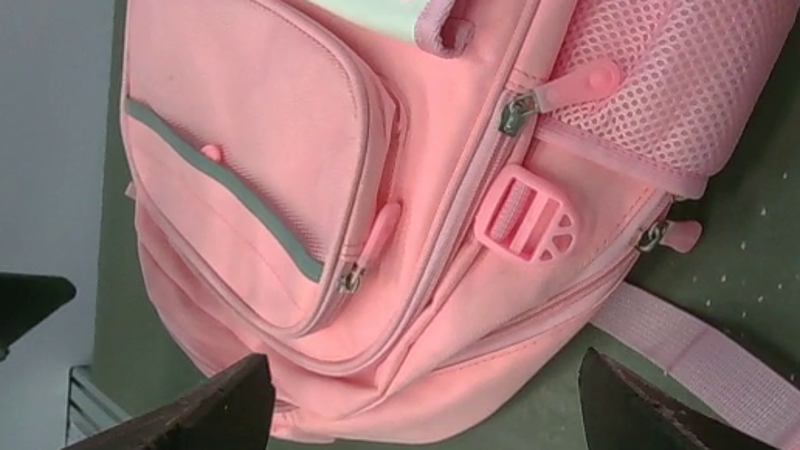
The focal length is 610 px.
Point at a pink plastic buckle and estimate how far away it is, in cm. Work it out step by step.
Location: (527, 222)
Edge pixels: (486, 197), (573, 244)
Size in pixels = √((573 − 486)² + (244 − 197)²) = 99 px
Actual size ≈ 3.9 cm
Depth = focal length × actual size ÷ size in pixels = 610 × 3.9 ÷ 99 = 24.0 cm
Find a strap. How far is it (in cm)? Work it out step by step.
Location: (741, 390)
Edge pixels: (707, 405), (745, 350)
Size in pixels = √((745 − 707)² + (405 − 350)²) = 67 px
Actual size ≈ 2.6 cm
Depth = focal length × actual size ÷ size in pixels = 610 × 2.6 ÷ 67 = 23.7 cm
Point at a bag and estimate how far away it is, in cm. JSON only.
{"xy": [417, 126], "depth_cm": 24.4}
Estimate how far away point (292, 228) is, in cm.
28.2
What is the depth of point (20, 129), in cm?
65.3
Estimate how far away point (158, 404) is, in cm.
59.9
